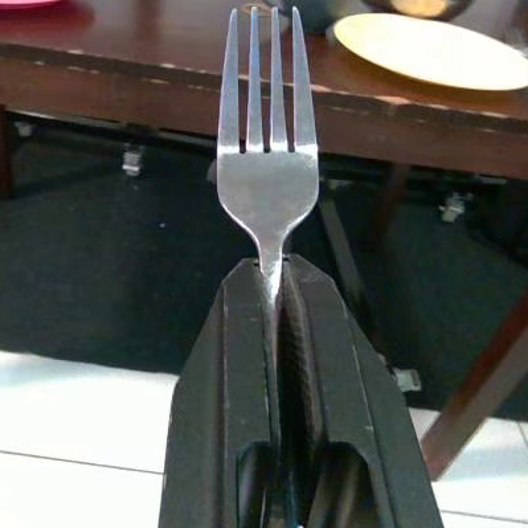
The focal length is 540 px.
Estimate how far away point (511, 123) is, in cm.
48.0
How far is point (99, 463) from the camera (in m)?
0.86
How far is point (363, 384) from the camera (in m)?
0.07
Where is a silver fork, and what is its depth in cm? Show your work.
Location: (266, 184)
Opposite edges: (219, 189), (318, 189)
Span in the image = 318 − 219 = 99 px
Physical span ≈ 2.2 cm
Distance from the camera = focal length × physical span / span in the image = 540 × 2.2 / 99 = 12.0 cm
